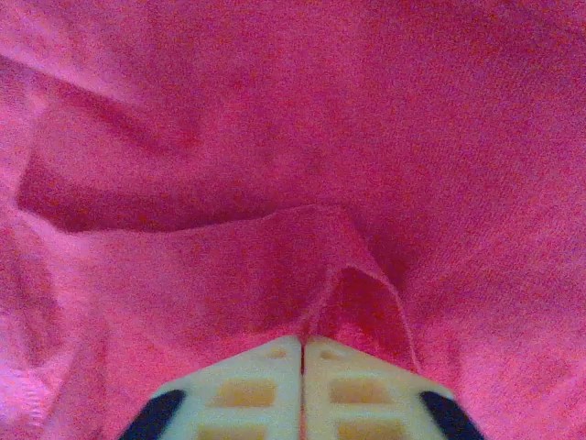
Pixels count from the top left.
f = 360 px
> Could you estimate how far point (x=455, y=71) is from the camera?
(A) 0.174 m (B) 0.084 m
B
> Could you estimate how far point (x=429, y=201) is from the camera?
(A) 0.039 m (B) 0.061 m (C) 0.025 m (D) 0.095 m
D
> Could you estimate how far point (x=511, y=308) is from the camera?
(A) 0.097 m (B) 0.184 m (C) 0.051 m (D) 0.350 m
A
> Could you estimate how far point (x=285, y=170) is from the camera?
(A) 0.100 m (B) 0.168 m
A
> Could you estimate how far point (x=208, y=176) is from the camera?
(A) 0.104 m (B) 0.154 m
A
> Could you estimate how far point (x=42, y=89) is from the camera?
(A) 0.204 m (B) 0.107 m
B
